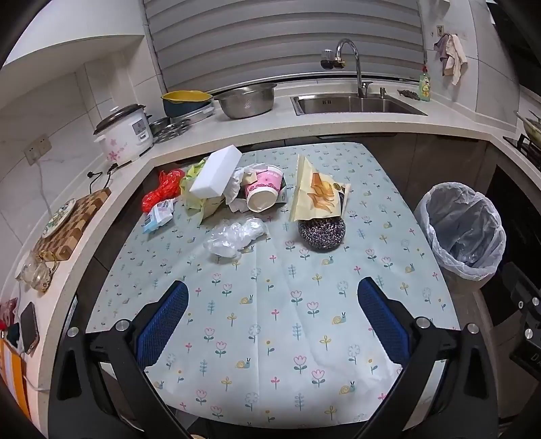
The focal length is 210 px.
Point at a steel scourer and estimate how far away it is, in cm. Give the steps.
Location: (321, 233)
Opposite edges: (301, 236), (345, 232)
Apparent size = sqrt((345 - 301)**2 + (236 - 232)**2) = 44 px
Real size ~ 7.3 cm
Distance = focal length * real size / apparent size = 210 * 7.3 / 44 = 34.8 cm
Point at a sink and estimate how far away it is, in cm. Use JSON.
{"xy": [355, 105], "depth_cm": 94.1}
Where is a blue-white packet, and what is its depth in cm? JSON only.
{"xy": [157, 216], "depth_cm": 43.7}
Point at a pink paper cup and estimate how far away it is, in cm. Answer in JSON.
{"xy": [264, 192], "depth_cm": 36.1}
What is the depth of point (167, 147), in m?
0.718
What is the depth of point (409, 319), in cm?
6.5
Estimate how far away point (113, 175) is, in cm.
67.1
